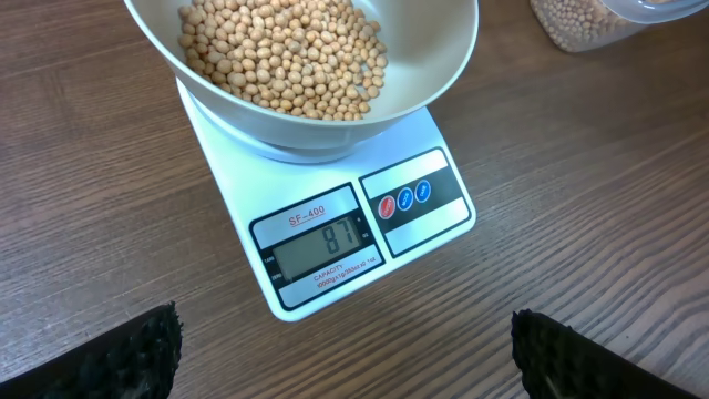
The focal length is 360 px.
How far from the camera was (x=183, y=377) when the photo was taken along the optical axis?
0.193m

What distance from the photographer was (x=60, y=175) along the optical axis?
206 mm

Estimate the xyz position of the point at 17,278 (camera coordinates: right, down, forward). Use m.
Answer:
(-0.178, 0.041, 0.187)

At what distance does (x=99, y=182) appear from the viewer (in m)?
0.210

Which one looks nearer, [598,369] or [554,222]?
[598,369]

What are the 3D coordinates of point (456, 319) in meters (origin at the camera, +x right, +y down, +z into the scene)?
(0.069, 0.080, 0.242)

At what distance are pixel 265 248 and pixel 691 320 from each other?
345 mm

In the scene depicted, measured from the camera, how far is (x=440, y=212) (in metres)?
0.243

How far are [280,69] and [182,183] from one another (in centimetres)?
9.4

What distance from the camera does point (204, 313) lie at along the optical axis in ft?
0.672

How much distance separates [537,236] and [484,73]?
0.477 ft

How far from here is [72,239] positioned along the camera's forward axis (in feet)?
0.651

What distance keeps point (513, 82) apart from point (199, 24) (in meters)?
0.256

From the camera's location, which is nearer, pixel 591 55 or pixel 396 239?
pixel 396 239

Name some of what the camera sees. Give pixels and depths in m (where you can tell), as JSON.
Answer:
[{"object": "brown wood-grain table", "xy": [90, 166], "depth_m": 0.211}, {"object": "flat white square digital scale", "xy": [321, 249], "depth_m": 0.215}, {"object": "clear plastic tub", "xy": [586, 27]}]

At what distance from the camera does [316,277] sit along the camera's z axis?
211mm

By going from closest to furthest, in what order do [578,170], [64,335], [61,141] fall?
[64,335] → [61,141] → [578,170]

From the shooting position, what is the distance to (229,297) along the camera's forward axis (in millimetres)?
211
